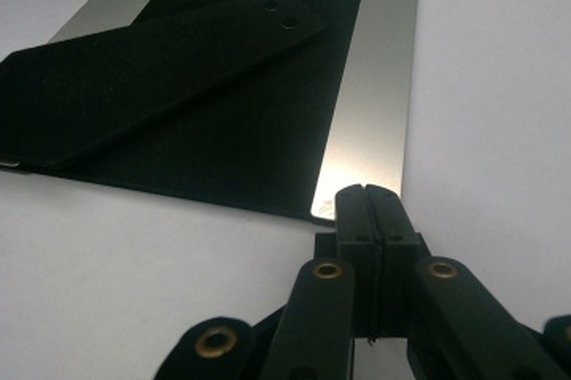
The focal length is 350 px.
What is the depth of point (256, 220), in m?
0.117
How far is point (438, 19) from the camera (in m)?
0.180
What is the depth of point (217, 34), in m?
0.154
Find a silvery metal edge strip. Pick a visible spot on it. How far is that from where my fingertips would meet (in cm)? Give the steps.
Where the fingertips would meet: at (362, 209), depth ≈ 11.2 cm
Silvery metal edge strip: at (361, 161), depth ≈ 11.2 cm
Ahead = object depth − fingertip depth = 11.2 − 11.2 = 0.0 cm
Right of the fingertips ≈ 0.0 cm
Down from the fingertips ≈ -1.5 cm
Straight-line distance = √(ahead² + right² + down²) = √(0.0² + 0.0² + (-1.5)²) = 1.5 cm
